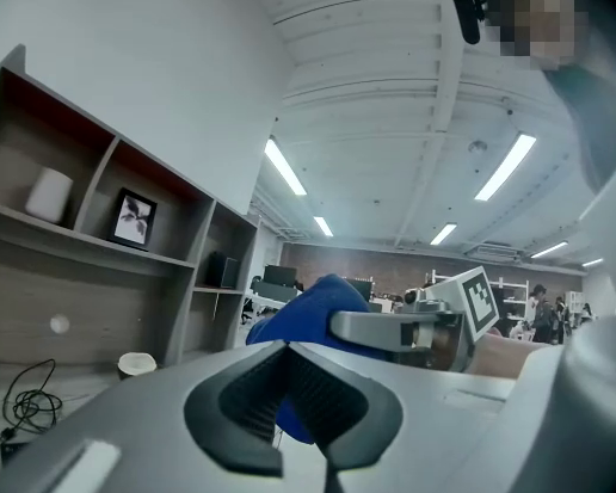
What's the depth to the spot at (185, 133), in m? Digits only.
0.503
What's the depth to the spot at (296, 336), in m? Digits only.
0.142
What's the depth to the spot at (356, 247), in m? Digits only.
5.302
What's the depth to the spot at (432, 250), in m? Digits only.
4.975
